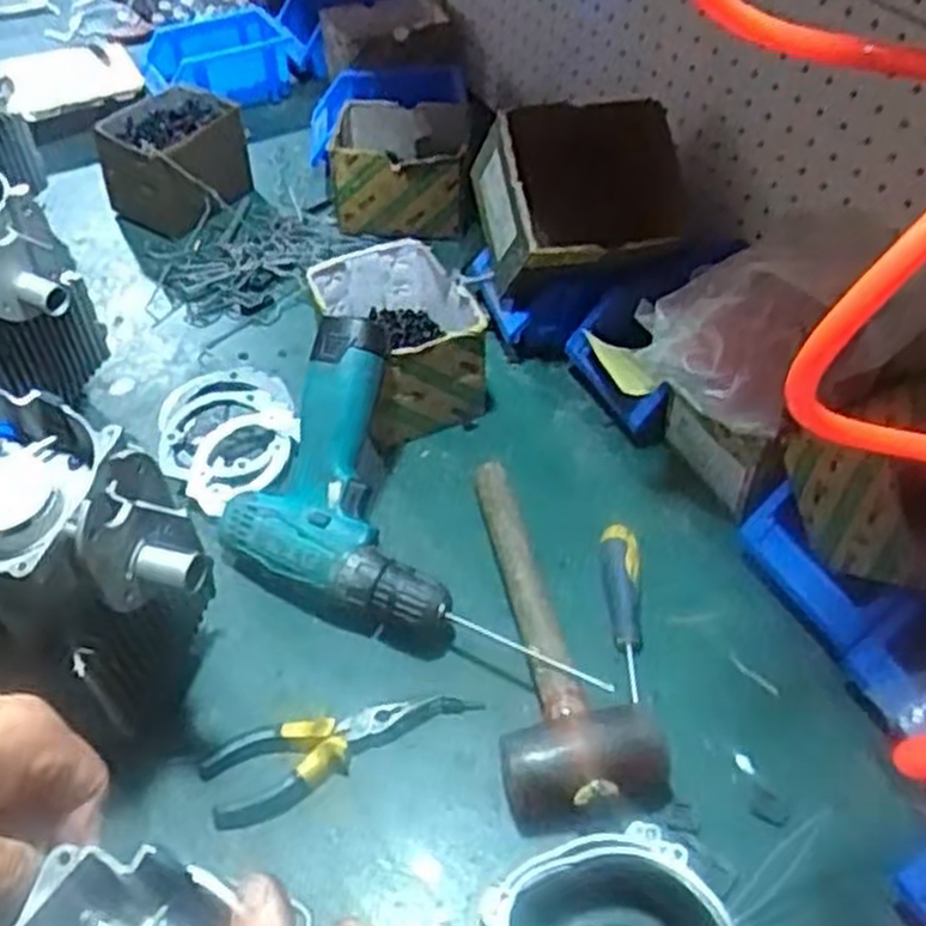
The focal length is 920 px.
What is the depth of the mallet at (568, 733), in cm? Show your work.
Endpoints: (499, 463), (534, 836)
Real size: about 25.9 cm
Size in pixels = sqrt((534 - 499)^2 + (836 - 463)^2) = 375 px
Depth = focal length * real size / size in pixels = 920 * 25.9 / 375 = 63.5 cm
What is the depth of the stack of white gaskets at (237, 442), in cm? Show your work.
Endpoints: (218, 370), (218, 518)
Real size: about 12.3 cm
Size in pixels = 518 - 370 = 148 px
Depth = focal length * real size / size in pixels = 920 * 12.3 / 148 = 76.5 cm
